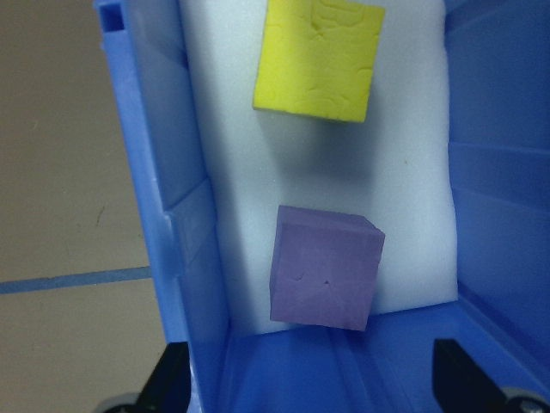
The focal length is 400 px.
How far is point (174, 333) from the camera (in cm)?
18.9
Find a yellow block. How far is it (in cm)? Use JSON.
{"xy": [318, 56], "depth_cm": 21.2}
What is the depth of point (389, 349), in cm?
26.7
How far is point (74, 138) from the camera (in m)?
0.304
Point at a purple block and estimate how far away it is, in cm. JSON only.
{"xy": [326, 268], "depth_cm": 22.6}
